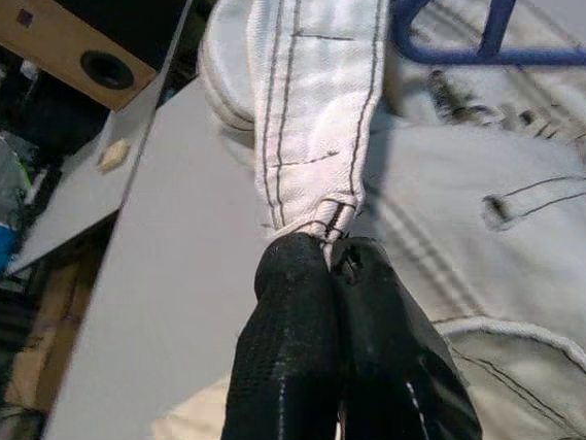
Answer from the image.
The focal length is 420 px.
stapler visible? No
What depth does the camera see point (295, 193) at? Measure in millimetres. 111
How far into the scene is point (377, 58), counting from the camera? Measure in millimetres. 124
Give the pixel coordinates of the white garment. (318, 107)
